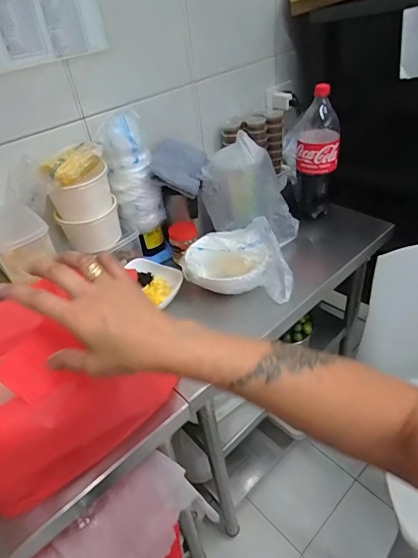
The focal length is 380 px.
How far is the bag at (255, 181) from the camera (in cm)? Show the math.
Edge pixels: (238, 131), (287, 243)
Physical span ≈ 26.5 cm
Span in the image = √((287 - 238)² + (243 - 131)²) = 122 px
Distance from the camera = focal length × physical span / span in the image = 380 × 26.5 / 122 = 82.5 cm
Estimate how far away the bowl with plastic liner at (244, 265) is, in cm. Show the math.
Edge pixels: (181, 268), (290, 268)
Physical span ≈ 22.6 cm
Span in the image = 290 - 181 = 109 px
Distance from the camera = focal length × physical span / span in the image = 380 × 22.6 / 109 = 78.8 cm
